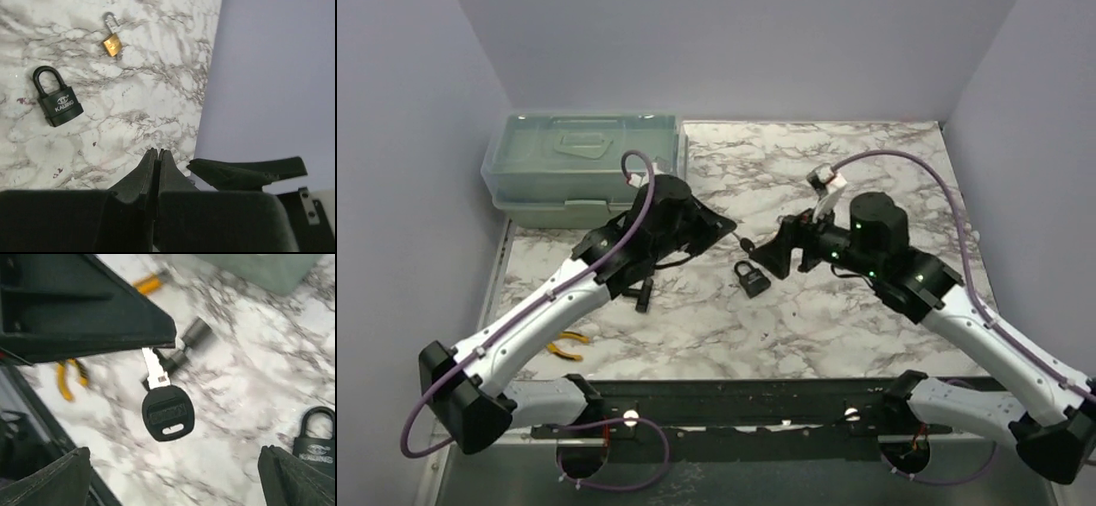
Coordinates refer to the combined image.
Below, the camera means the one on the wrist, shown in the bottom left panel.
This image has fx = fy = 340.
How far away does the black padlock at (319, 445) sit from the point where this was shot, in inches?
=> 13.4
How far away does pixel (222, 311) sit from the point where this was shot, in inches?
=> 19.7
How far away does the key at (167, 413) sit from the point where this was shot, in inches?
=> 6.8
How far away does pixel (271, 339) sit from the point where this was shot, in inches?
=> 17.5
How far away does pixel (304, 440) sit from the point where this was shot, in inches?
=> 13.8
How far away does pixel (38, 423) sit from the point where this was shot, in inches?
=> 23.6
